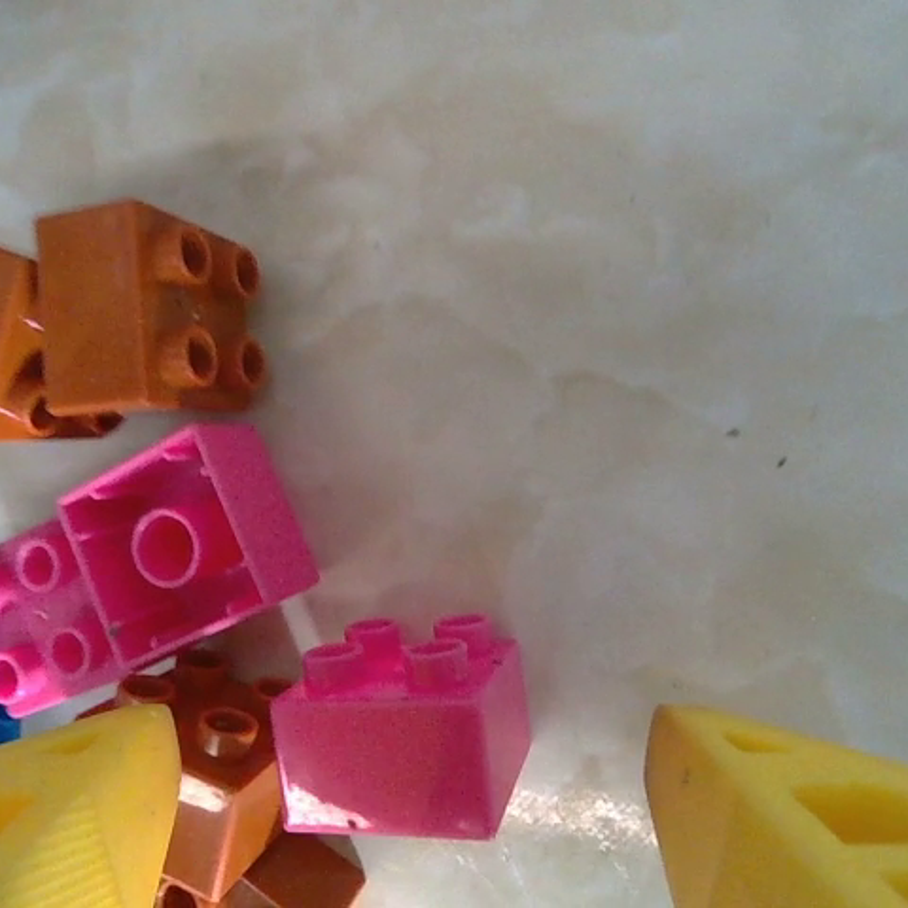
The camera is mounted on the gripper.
**In a copy of this image mirrored left-to-right, is the orange brick @ column 235, row 784 to the left or right of the pink brick @ column 400, row 727?**
right

**If a tool sweeps the pink brick @ column 400, row 727 leftward in the camera image, does the pink brick @ column 400, row 727 get closer to the orange brick @ column 235, row 784?**
yes

